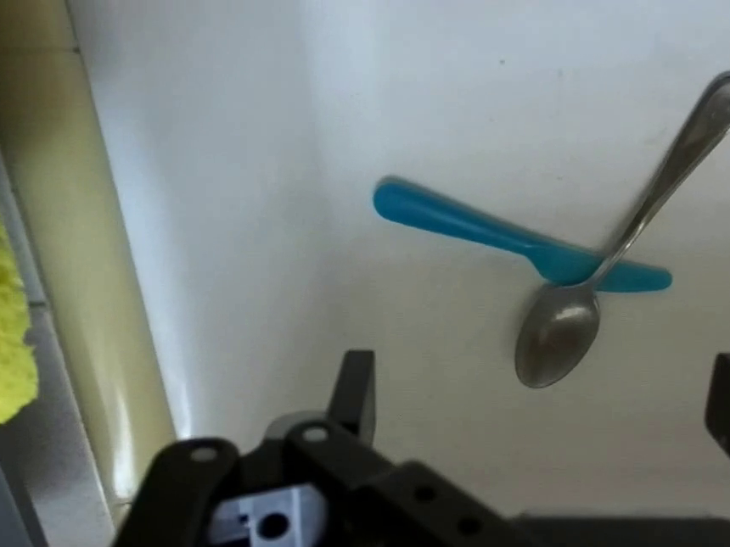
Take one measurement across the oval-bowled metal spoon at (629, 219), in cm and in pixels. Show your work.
Real size ≈ 19.6 cm
Edges: (522, 382), (728, 72)
Size in the image = √((728 - 522)² + (382 - 72)²) = 372 px
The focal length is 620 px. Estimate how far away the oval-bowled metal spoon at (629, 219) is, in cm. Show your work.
Depth = focal length · real size / size in the image = 620 · 19.6 / 372 = 32.7 cm
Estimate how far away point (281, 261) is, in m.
0.284
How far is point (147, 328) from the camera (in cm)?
22.1
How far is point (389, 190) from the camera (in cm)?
34.2
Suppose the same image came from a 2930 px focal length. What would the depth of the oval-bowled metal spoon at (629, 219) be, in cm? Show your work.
Depth = focal length · real size / size in the image = 2930 · 19.6 / 372 = 154.4 cm
